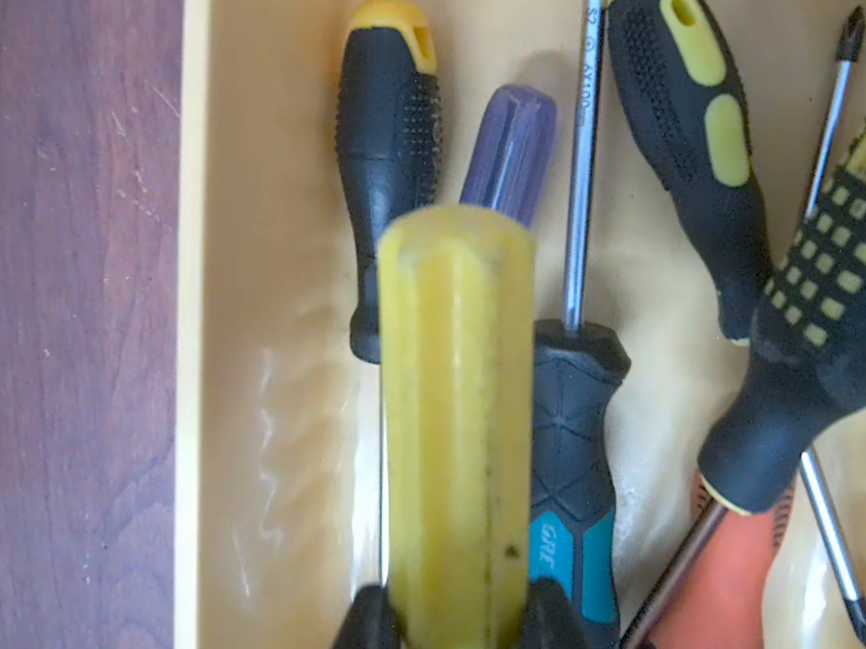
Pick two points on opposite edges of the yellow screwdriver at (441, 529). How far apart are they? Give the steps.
Actual span ≈ 1.5 cm
Edge pixels: (392, 531), (527, 528)
Span in pixels = sqrt((527 - 392)^2 + (531 - 528)^2) = 135 px
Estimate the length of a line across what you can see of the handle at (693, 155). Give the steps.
Actual span ≈ 2.1 cm
Edge pixels: (653, 168), (749, 139)
Span in pixels = sqrt((749 - 653)^2 + (168 - 139)^2) = 100 px
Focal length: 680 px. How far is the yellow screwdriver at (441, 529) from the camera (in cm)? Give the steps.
Depth = focal length * actual span / span in pixels = 680 * 1.5 / 135 = 7.6 cm
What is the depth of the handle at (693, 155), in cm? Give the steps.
Depth = focal length * actual span / span in pixels = 680 * 2.1 / 100 = 14.3 cm
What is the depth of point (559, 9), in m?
0.177
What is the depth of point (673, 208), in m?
0.177
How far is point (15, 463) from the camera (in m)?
0.227
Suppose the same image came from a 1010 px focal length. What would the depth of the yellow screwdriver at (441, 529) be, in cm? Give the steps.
Depth = focal length * actual span / span in pixels = 1010 * 1.5 / 135 = 11.2 cm
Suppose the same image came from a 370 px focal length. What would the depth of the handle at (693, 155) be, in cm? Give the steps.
Depth = focal length * actual span / span in pixels = 370 * 2.1 / 100 = 7.8 cm
